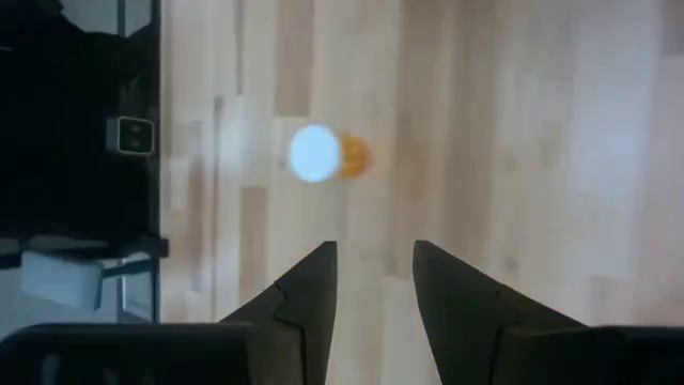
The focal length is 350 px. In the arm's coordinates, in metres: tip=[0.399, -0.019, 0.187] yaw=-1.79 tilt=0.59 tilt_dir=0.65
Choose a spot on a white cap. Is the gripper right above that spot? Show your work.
White cap: pixel (314, 154)
Where the gripper would land: (466, 218)
Gap right in the image ~ -0.103 m
Gap up in the image ~ 0.051 m
Image right, in the arm's axes = (cos(yaw), sin(yaw)) = (cos(-1.79), sin(-1.79)) = (-0.217, -0.976)
Image up, in the arm's axes = (-sin(yaw), cos(yaw)) = (0.976, -0.217)
Move = gap right * image right + gap up * image up = -0.103 * (-0.217, -0.976) + 0.051 * (0.976, -0.217) = (0.072, 0.089) m
Goal = tip + move = (0.399, -0.019) + (0.072, 0.089) = (0.471, 0.070) m
Distance to move = sqrt(0.072**2 + 0.089**2) = 0.114 m
Lined up (within 0.02 m)? 0.114 >= 0.02, so no
